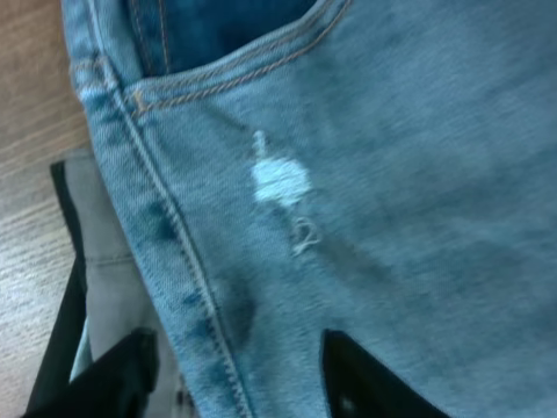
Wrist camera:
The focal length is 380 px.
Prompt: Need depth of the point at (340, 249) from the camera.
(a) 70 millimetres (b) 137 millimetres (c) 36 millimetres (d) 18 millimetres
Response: (b)

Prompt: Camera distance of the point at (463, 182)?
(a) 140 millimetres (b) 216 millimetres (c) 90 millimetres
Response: (a)

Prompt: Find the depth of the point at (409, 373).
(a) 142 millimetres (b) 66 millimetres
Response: (a)

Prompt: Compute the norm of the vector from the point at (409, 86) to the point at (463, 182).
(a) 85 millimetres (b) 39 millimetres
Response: (b)

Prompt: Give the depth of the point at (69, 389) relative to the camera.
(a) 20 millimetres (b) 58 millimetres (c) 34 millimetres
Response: (b)

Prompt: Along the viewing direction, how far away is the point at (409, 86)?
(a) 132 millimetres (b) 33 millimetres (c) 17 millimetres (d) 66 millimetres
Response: (a)

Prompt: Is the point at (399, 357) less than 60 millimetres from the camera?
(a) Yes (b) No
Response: (b)

